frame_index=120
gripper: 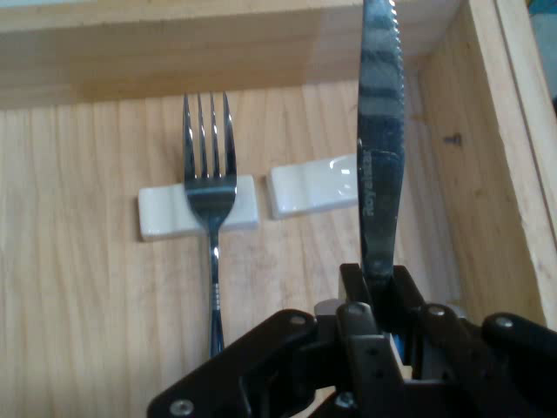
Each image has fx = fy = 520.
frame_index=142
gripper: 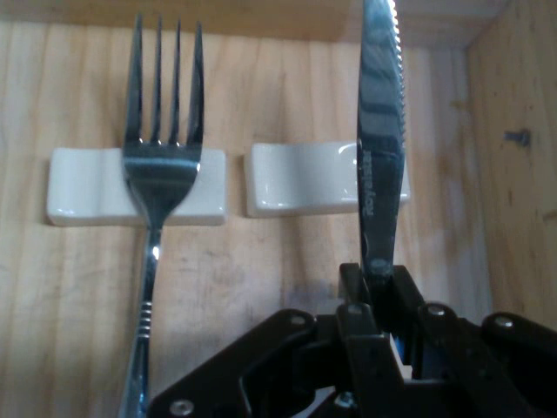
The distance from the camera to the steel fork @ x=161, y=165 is 22 centimeters.
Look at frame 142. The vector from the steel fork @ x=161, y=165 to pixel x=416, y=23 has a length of 15 centimeters.
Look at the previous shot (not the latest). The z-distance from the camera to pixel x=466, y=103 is 32 centimeters.
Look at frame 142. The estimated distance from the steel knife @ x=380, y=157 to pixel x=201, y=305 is 11 centimeters.
